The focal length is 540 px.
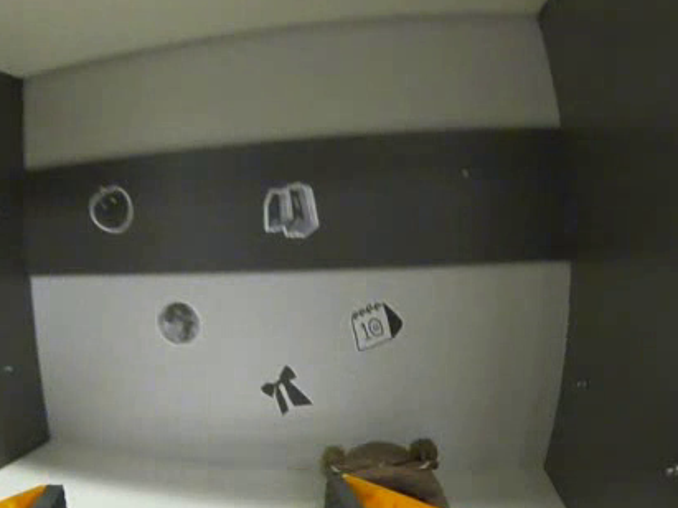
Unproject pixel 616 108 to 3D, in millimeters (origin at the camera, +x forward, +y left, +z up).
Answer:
(289, -182, 100)

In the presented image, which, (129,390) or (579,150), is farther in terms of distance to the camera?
(129,390)

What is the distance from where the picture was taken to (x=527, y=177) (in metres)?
0.41

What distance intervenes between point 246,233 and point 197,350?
0.12 metres

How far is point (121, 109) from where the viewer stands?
0.43 metres

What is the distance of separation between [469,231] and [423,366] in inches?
5.01

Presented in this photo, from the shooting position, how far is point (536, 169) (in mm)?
405

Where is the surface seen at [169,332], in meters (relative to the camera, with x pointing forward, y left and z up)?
(0.439, 0.147, -0.079)

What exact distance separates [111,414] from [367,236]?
0.31 metres

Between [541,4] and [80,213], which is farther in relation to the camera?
[80,213]

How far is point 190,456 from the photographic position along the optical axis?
1.469 ft

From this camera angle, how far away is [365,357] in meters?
0.43

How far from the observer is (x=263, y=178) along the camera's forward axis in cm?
42.4

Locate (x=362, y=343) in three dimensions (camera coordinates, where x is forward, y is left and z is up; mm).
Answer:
(426, -21, -82)

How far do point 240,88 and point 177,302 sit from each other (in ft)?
0.71

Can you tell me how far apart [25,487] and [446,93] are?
1.708 feet

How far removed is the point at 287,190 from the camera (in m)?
0.42

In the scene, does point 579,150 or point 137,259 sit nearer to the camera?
point 579,150

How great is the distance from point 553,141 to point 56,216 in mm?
450

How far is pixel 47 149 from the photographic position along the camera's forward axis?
17.28 inches

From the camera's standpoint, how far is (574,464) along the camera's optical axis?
0.35 meters
